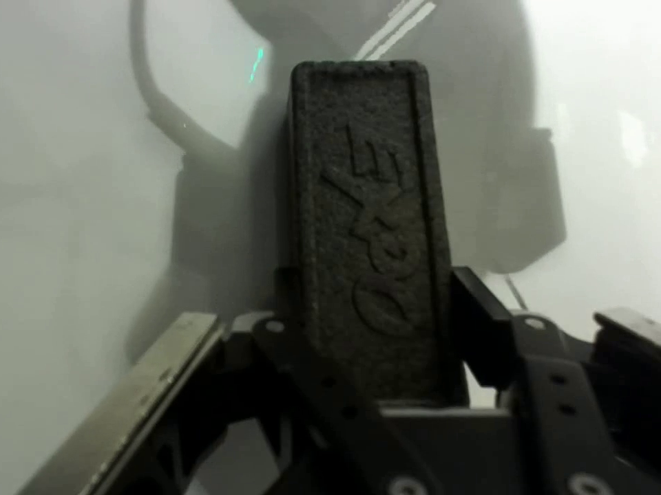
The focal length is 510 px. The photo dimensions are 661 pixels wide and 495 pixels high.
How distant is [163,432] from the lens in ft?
0.294

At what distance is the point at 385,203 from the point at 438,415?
7.9 cm

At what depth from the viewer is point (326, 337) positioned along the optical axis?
0.147 m

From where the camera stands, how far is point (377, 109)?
173mm

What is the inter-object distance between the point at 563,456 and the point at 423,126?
0.117 metres

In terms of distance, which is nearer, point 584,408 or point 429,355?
point 584,408

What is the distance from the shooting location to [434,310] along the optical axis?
0.156 m

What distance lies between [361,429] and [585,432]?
3.6cm

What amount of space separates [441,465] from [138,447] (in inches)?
1.99

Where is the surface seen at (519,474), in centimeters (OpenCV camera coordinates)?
(3.0, 3.7, 8.5)

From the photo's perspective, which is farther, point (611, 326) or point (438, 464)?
point (611, 326)

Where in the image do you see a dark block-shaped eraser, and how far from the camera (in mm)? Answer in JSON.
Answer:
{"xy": [367, 206], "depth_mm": 161}

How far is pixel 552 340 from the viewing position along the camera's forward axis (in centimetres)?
12.3

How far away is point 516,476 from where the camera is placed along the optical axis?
84 mm

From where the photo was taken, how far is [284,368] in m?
0.101

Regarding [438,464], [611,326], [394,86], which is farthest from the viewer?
[394,86]

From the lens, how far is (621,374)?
11.9 cm

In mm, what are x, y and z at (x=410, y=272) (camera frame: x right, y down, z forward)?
(24, 8, 157)
